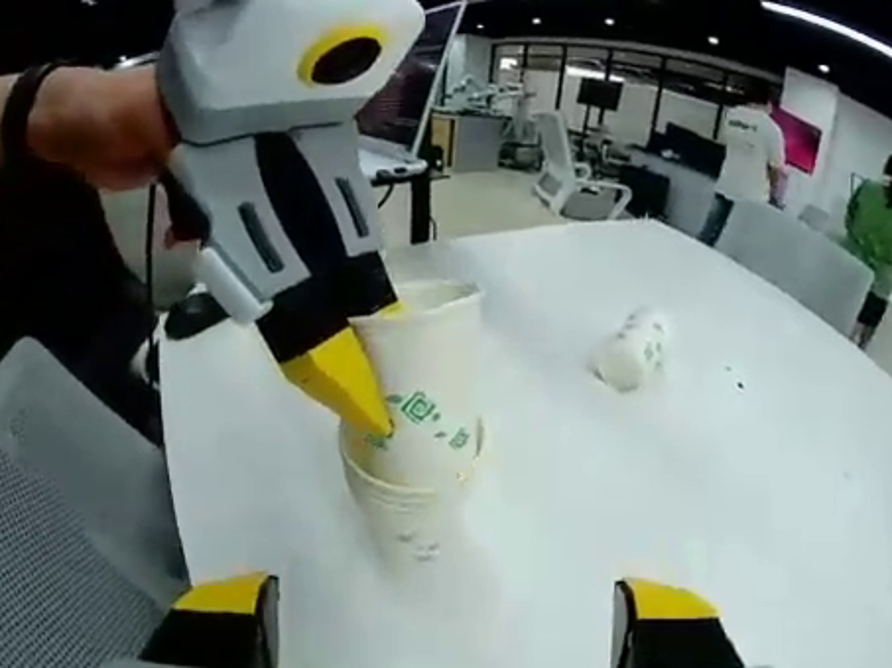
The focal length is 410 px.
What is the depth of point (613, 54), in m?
3.899
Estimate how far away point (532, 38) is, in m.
4.463
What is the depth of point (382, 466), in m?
0.181
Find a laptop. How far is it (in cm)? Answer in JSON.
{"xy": [394, 117], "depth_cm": 51.3}
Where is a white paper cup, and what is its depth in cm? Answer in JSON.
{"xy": [422, 347], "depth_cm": 15.6}
